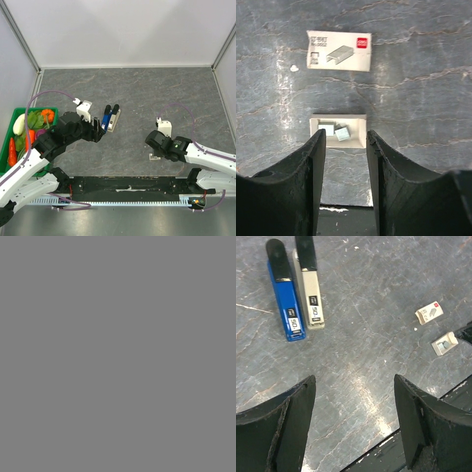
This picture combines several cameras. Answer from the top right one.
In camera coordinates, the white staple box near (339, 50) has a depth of 0.169 metres.
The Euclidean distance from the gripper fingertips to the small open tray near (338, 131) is 0.054 metres.
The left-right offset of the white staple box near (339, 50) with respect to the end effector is 0.005 metres to the left.
